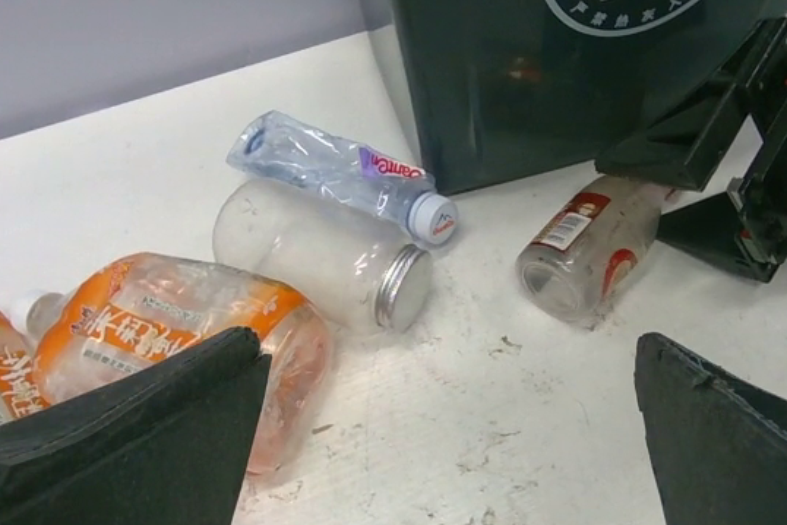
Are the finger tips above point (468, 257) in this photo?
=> No
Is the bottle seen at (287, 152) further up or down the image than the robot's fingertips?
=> Up
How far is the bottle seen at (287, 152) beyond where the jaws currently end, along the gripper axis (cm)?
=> About 27.9 centimetres
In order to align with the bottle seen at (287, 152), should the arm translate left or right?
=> Left
